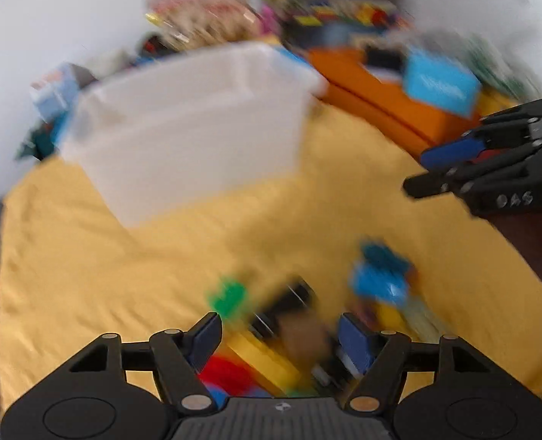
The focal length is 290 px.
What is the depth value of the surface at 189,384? 0.064 metres
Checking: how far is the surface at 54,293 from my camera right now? 0.255 metres
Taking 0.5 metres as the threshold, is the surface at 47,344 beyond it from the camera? no
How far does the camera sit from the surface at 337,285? 0.261 metres
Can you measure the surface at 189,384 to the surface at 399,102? 0.441 metres
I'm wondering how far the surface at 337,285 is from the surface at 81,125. 0.334 metres
